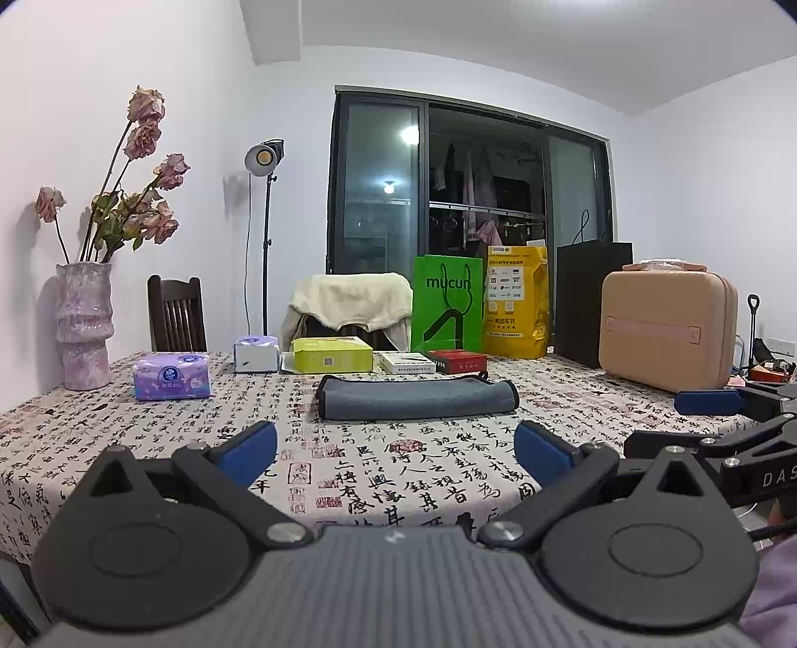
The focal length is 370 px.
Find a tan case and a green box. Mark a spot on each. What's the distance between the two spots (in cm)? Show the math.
Tan case: pixel (668, 329), depth ≈ 56.8 cm
Green box: pixel (333, 353), depth ≈ 78.5 cm
Gap in the image plane ≈ 65.2 cm
Depth gap = 78.5 − 56.8 = 21.7 cm
Distance = √(gap in the image plane² + depth gap²) = √(65.2² + 21.7²) = 68.7 cm
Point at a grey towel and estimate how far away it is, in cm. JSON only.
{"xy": [415, 398], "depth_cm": 52.2}
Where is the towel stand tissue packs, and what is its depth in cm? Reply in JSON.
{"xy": [171, 383], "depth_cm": 52.3}
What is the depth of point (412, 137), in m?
2.41
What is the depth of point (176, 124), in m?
1.03
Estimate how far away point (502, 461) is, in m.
0.38
